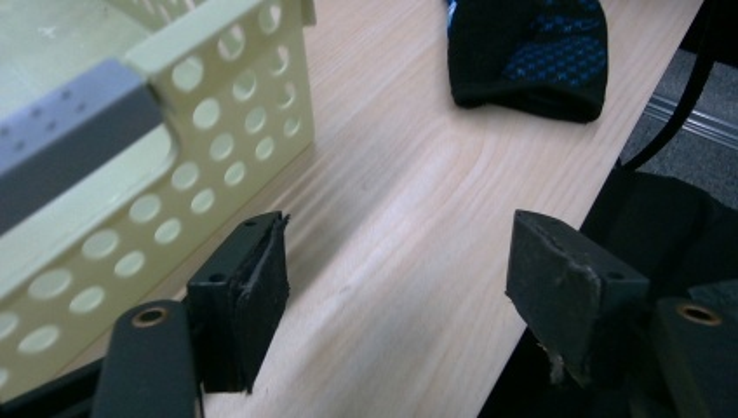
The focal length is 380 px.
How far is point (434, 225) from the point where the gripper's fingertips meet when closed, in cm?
4.1

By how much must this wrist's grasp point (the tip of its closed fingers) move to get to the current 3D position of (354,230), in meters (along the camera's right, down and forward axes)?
(-0.016, 0.001, 0.037)

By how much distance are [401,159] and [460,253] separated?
0.050 meters

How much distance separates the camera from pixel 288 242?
0.148m

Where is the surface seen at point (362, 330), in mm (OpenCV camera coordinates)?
(-2, 42, 131)

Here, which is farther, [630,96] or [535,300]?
[630,96]

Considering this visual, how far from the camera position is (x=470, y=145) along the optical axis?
0.567 feet

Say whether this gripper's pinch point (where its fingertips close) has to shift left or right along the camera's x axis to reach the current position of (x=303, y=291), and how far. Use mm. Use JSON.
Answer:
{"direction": "left", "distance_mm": 33}

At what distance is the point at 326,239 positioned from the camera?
14.9cm

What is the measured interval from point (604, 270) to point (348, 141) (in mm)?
126

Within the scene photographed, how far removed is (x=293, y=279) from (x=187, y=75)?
0.077 metres

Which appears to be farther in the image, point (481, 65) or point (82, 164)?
point (481, 65)

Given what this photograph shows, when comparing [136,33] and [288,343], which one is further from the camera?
[136,33]

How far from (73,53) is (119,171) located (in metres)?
0.095

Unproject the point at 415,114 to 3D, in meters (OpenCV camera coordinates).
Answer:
(0.022, -0.046, 0.183)

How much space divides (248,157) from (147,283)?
0.057m

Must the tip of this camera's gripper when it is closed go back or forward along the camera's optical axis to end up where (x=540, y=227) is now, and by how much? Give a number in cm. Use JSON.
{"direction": "back", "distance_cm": 2.8}

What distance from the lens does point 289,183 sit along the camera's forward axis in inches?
6.38

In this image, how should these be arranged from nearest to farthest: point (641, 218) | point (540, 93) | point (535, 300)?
1. point (535, 300)
2. point (540, 93)
3. point (641, 218)

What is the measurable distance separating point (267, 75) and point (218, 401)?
10.4 centimetres

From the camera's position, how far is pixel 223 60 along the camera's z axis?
0.104 metres

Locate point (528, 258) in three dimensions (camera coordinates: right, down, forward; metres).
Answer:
(0.037, 0.011, 0.087)

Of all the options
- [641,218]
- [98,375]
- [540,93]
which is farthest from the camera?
[641,218]

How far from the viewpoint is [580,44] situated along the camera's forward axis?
192mm

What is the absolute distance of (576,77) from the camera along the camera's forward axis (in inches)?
6.98

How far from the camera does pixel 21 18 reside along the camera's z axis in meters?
0.222

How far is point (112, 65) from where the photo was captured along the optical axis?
0.251 ft
